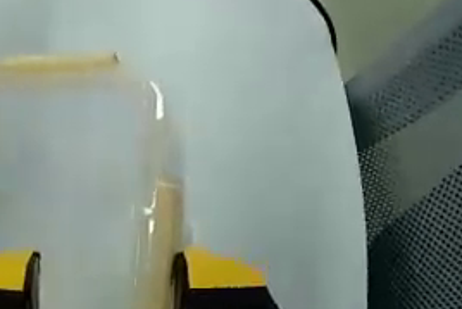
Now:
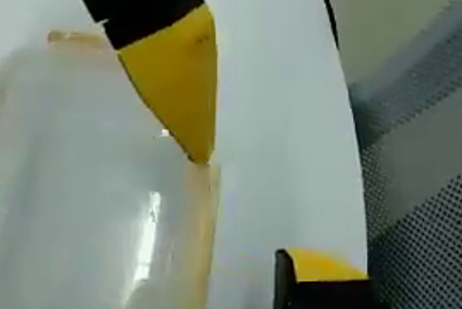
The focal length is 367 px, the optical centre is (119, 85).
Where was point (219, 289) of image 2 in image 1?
hidden
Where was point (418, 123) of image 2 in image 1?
[419, 121]
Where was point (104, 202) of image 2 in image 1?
[80, 224]
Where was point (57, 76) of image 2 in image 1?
[30, 91]
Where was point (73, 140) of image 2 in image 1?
[47, 159]
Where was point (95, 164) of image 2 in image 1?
[70, 184]
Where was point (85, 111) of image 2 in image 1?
[58, 127]
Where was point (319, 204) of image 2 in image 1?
[311, 217]
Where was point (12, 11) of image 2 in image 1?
out of view
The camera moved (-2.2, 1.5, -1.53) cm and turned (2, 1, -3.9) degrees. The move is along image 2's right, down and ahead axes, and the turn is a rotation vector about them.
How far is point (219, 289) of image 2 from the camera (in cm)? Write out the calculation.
Match in image 1: hidden, so can't triangulate
Depth by eye ≈ 17.1 cm
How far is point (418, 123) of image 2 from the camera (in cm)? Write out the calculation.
Match in image 1: (419, 121)
Lens distortion: too large to triangulate
Depth by eye ≈ 18.4 cm
